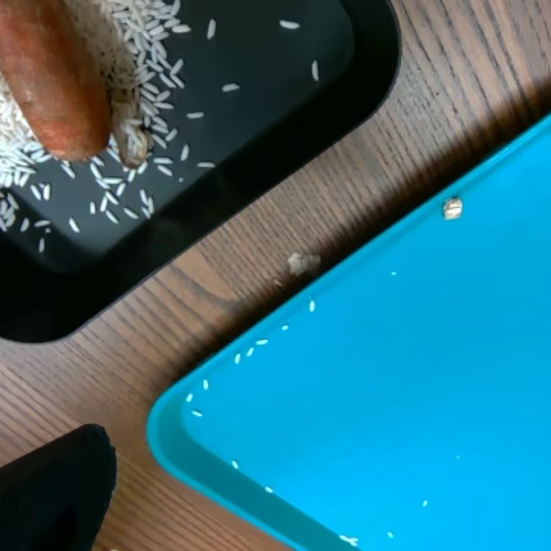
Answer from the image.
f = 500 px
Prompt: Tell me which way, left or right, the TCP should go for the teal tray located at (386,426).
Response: Right.

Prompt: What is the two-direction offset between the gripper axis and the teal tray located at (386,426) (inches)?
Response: 0.8 inches to the right and 5.2 inches down.

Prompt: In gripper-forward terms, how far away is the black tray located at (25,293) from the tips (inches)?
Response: About 4.3 inches.

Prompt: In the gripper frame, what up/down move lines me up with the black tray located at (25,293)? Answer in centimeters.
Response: 2.4 centimeters down.

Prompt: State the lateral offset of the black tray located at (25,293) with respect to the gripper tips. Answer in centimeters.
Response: 13.5 centimeters to the left.

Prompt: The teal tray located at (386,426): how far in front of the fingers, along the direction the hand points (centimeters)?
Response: About 15.1 centimeters.

